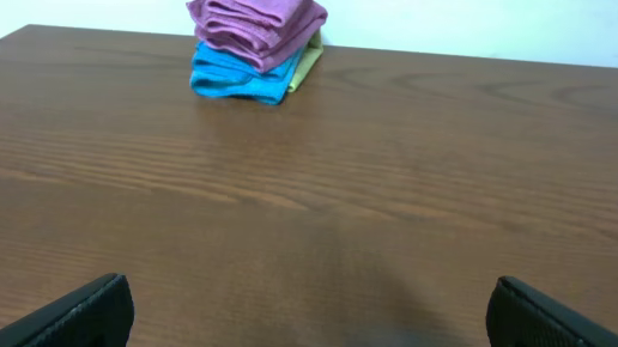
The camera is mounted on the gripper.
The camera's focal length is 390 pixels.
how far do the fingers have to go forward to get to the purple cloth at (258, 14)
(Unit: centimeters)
About 35.8 cm
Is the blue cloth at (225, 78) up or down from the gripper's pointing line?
Down
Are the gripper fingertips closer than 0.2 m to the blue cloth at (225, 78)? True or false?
False
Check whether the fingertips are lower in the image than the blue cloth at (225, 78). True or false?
True
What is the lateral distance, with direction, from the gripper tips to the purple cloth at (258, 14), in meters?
0.051 m left
